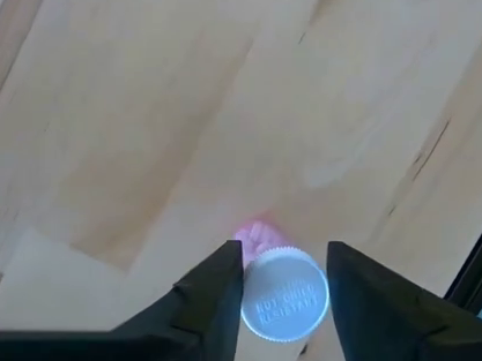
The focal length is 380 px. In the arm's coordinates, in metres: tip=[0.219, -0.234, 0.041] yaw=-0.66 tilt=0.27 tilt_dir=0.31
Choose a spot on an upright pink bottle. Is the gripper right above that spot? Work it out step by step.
Upright pink bottle: pixel (283, 296)
Going straight down, the gripper lands at: (291, 259)
Offset right in the picture ≈ -0.004 m
Offset up in the picture ≈ -0.009 m
Picture right, in the arm's axes = (cos(yaw), sin(yaw)) = (cos(-0.66), sin(-0.66)) = (0.790, -0.613)
Picture up, in the arm's axes = (-sin(yaw), cos(yaw)) = (0.613, 0.790)
Move = offset right × picture right + offset up × picture up = -0.004 × (0.790, -0.613) + (-0.009) × (0.613, 0.790) = (-0.009, -0.005) m
Target = tip + move = (0.219, -0.234) + (-0.009, -0.005) = (0.210, -0.239) m
Distance to move = √((-0.009)² + (-0.005)²) = 0.010 m
Lined up (within 0.02 m)? 0.010 < 0.02, so yes
